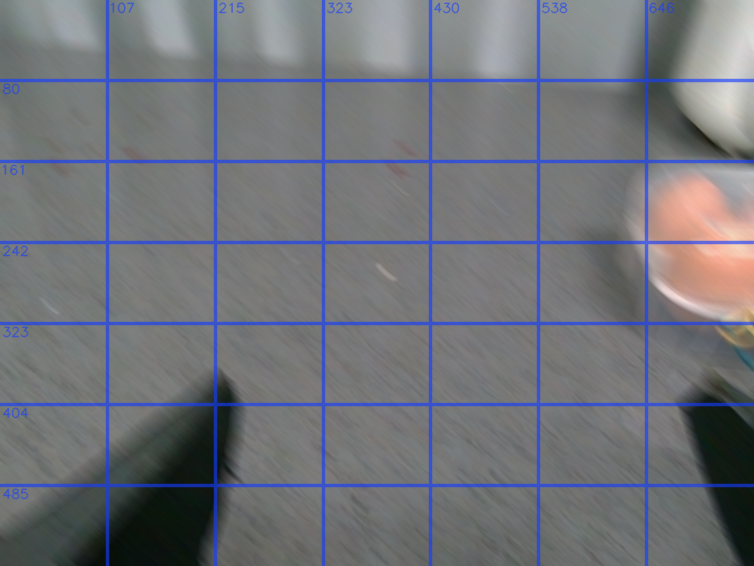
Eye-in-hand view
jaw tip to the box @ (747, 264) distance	204 mm
